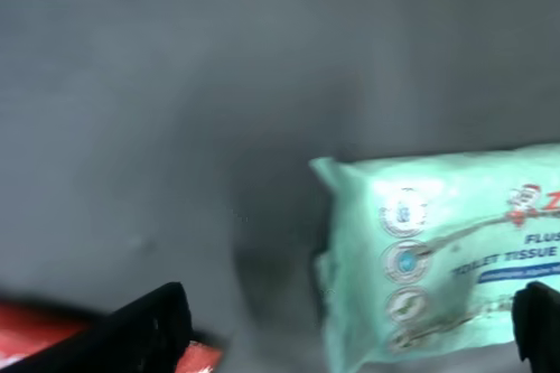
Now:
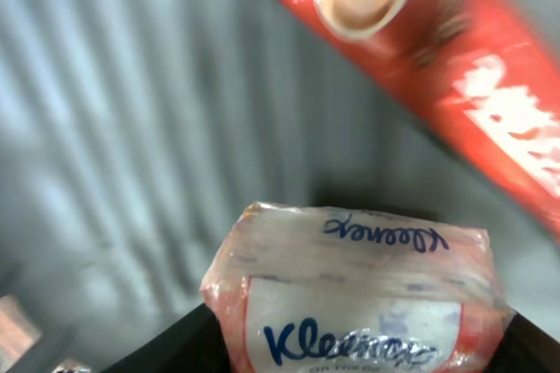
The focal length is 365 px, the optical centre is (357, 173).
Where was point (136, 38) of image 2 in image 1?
out of view
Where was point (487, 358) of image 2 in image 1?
on the gripper
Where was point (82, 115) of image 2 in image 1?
out of view
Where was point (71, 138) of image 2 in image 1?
out of view
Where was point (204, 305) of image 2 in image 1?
on the gripper
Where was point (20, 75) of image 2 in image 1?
out of view
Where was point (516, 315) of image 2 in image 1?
on the gripper
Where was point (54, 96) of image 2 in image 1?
out of view
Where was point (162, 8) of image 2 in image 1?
out of view
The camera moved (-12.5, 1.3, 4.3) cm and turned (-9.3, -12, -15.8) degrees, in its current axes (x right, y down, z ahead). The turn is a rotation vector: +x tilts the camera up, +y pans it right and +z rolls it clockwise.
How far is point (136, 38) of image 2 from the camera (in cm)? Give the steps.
In image 1: out of view, so can't triangulate
Depth ≈ 8.1 cm
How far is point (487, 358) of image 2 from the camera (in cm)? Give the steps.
In image 1: it moves with the camera, so can't triangulate
Depth ≈ 6.9 cm
